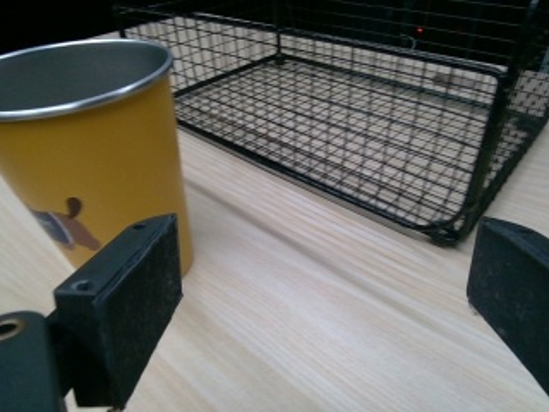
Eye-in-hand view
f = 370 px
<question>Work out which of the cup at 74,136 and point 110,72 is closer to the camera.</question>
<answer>the cup at 74,136</answer>
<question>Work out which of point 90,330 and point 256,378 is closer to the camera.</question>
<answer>point 90,330</answer>
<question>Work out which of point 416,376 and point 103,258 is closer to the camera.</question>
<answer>point 103,258</answer>
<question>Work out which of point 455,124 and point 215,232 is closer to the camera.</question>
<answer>point 215,232</answer>
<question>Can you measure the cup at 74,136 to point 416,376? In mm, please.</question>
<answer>165 millimetres</answer>
